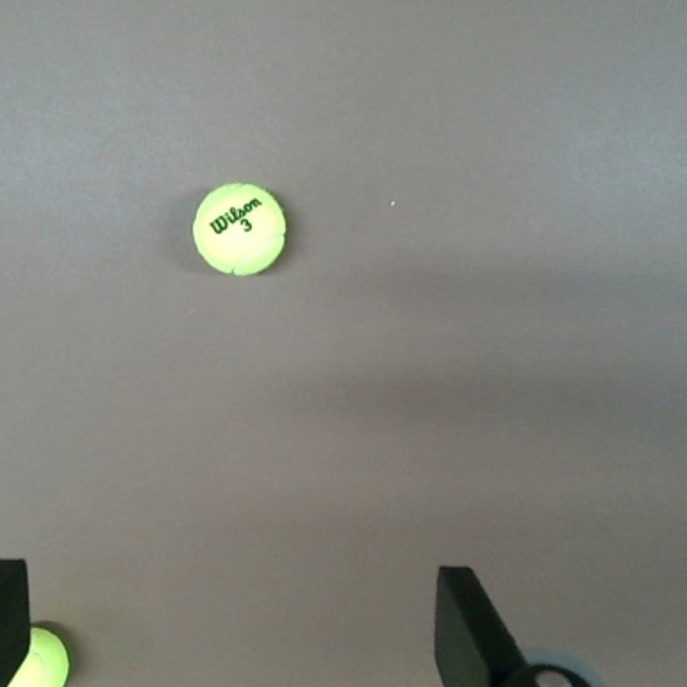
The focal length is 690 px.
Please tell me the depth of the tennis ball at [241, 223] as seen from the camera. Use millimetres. 497
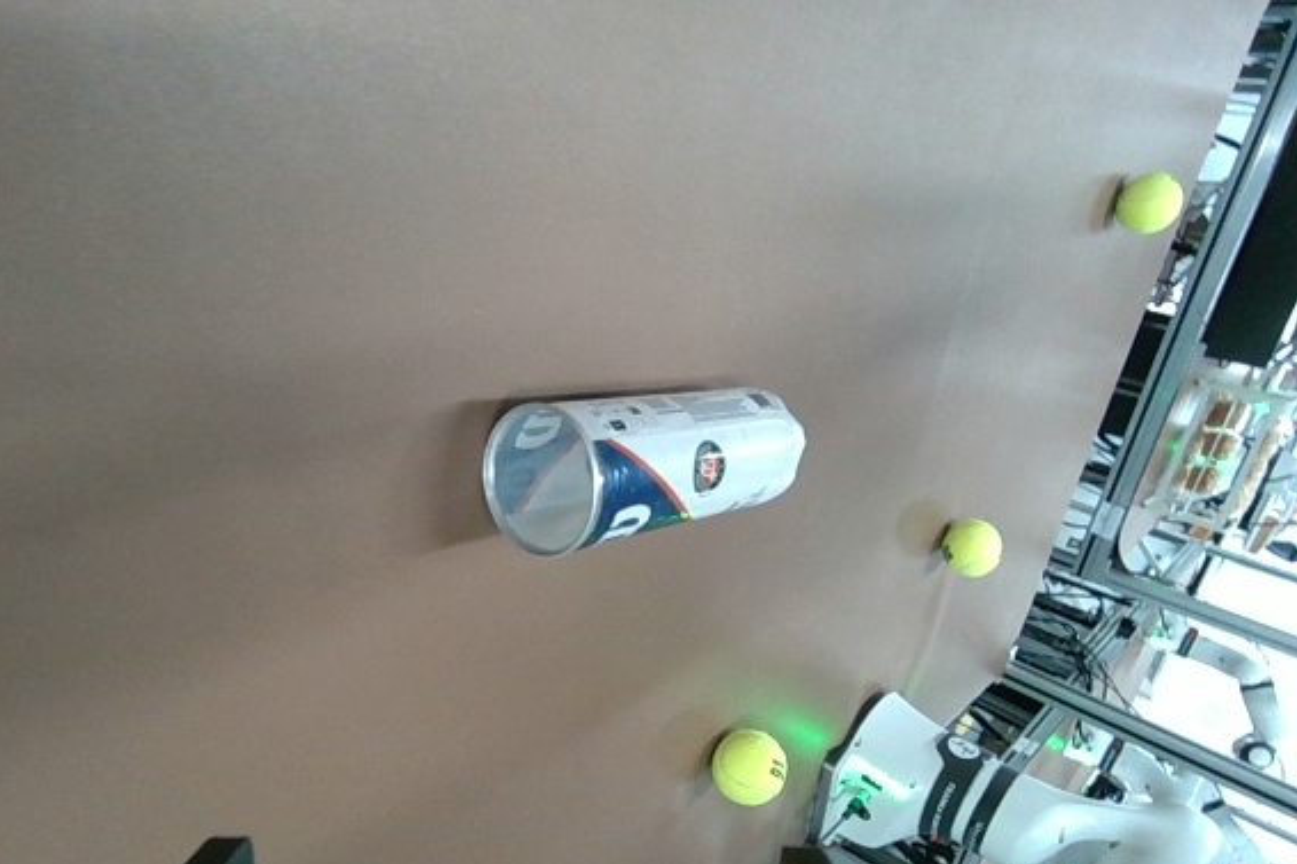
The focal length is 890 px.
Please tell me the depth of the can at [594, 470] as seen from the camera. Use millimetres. 414
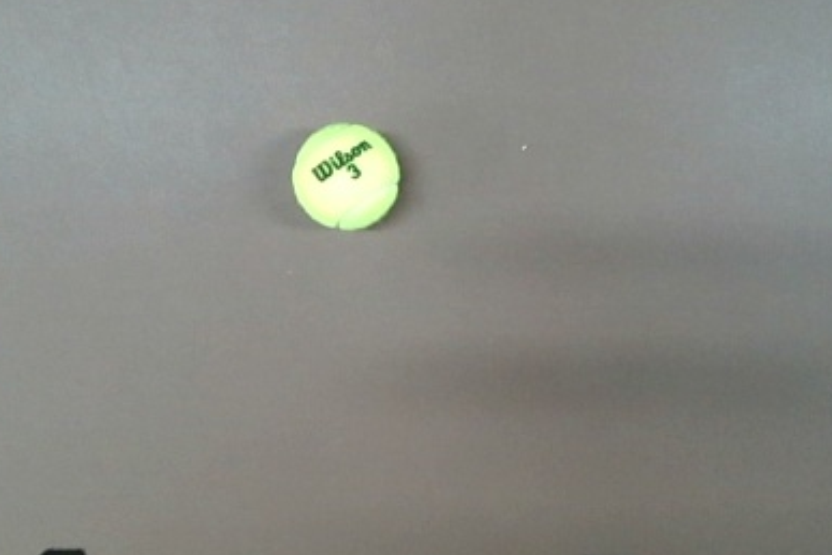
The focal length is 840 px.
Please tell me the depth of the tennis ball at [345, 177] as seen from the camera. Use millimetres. 518
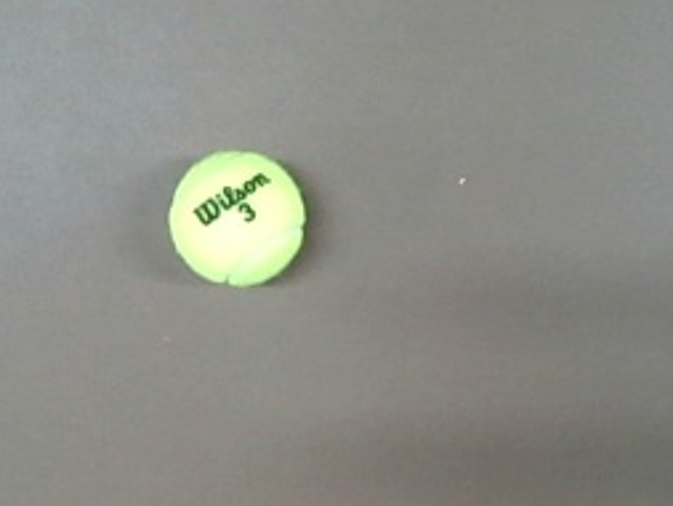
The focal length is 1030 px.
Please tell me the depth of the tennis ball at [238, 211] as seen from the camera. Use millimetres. 506
